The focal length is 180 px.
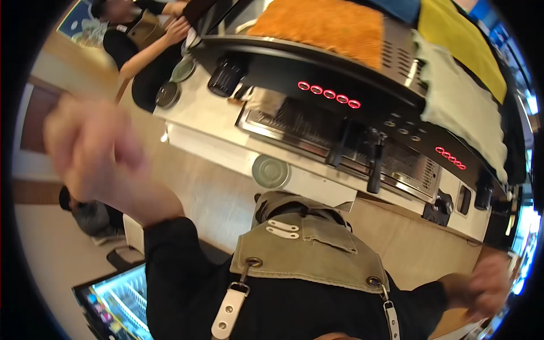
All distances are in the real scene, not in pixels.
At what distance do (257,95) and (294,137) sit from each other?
0.542 ft

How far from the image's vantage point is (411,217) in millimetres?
1308

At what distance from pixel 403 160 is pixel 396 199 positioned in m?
0.19

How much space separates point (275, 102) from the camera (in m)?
0.45

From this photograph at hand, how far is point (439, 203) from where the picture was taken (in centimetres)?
49.8

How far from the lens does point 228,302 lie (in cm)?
14.7

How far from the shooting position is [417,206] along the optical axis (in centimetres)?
53.5

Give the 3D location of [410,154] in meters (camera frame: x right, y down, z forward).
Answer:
(0.416, -0.054, 0.437)

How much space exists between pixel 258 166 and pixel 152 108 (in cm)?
64.5

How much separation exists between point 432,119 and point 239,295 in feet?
1.02

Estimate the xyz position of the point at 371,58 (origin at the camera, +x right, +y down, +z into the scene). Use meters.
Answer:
(0.111, -0.136, 0.154)

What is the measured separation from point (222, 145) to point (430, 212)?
96.3 centimetres

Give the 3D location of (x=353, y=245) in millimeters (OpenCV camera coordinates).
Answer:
(150, 149, 304)

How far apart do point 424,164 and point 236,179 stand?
1412 millimetres

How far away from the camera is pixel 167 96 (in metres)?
0.66

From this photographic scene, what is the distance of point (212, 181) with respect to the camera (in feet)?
5.11

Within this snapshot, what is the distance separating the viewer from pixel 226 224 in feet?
5.06

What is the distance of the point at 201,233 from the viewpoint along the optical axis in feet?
5.13
